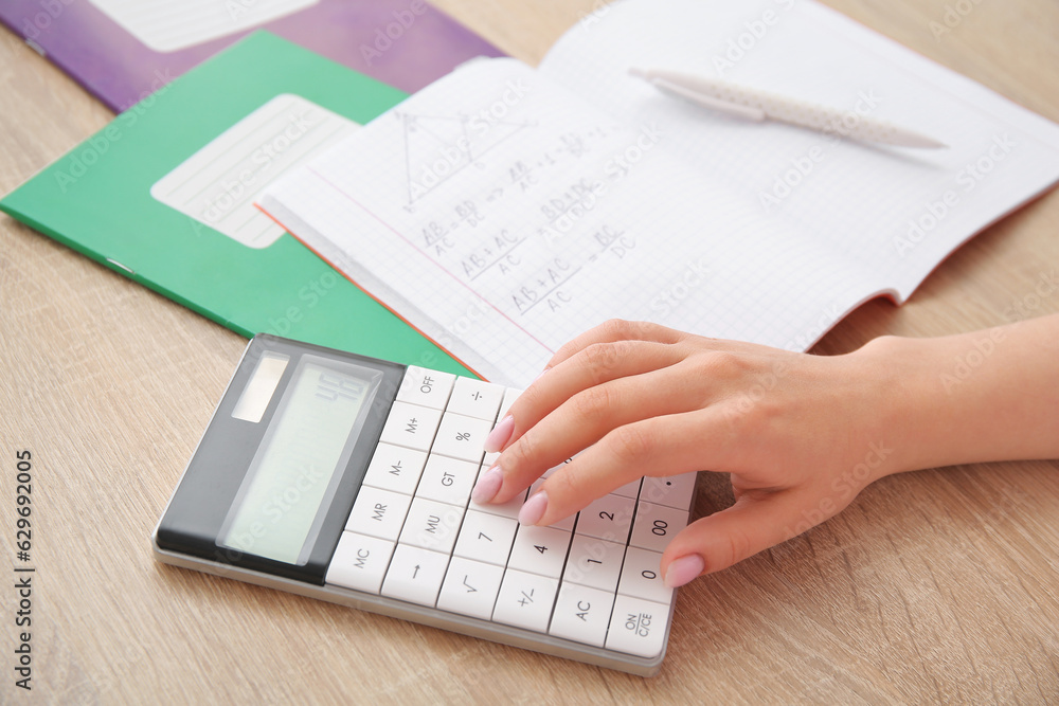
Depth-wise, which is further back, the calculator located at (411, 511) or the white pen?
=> The white pen.
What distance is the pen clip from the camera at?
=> About 422 mm.
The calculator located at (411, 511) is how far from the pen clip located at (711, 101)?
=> About 224 mm.
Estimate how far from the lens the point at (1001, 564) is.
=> About 301 mm.
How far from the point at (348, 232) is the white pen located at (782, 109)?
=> About 182 mm.
